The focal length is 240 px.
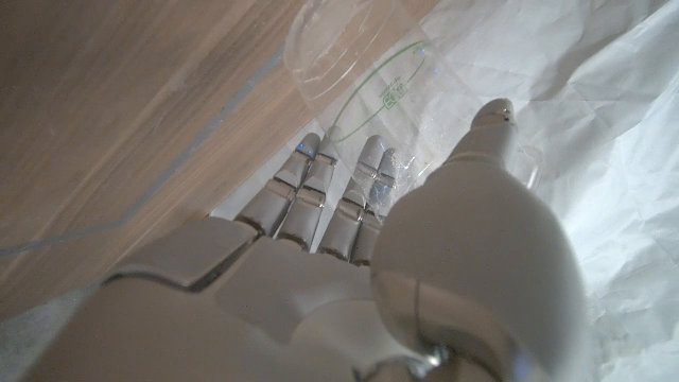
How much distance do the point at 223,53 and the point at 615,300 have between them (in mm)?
770

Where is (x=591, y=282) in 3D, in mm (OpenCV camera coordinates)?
(508, 158, 483)

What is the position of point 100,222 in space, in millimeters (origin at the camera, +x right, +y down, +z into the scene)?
(-314, 27, 304)

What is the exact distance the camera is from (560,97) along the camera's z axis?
16.57 inches

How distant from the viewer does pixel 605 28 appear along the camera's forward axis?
391 millimetres

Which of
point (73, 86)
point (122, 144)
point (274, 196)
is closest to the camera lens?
point (274, 196)

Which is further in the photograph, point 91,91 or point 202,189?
point 202,189

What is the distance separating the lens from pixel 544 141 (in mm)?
435

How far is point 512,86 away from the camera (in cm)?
44.0

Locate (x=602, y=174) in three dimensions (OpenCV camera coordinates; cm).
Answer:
(45.1, -4.0, 41.1)

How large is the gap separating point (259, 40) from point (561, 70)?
509mm

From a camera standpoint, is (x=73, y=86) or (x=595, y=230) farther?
(x=595, y=230)

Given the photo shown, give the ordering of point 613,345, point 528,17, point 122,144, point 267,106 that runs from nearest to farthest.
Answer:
point 122,144 < point 267,106 < point 528,17 < point 613,345

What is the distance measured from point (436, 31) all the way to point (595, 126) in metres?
0.318

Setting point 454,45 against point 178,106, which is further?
point 454,45

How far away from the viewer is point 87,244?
0.327 metres

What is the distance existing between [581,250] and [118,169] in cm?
74.5

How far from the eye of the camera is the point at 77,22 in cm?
12.9

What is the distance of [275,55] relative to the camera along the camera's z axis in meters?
0.262

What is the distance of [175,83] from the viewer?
0.205 m

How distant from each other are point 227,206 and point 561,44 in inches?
29.62

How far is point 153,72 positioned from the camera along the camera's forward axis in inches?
7.21

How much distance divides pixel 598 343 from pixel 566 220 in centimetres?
26.8
